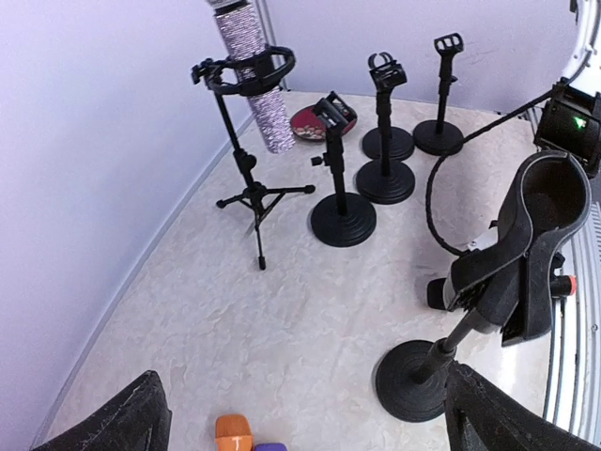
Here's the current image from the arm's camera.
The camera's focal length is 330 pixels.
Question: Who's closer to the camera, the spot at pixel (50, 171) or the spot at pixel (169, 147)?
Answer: The spot at pixel (50, 171).

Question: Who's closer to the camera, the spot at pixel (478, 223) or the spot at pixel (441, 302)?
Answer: The spot at pixel (441, 302).

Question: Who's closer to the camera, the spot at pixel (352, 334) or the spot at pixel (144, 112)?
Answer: The spot at pixel (352, 334).

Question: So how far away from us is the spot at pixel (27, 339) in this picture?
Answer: 39.1cm.

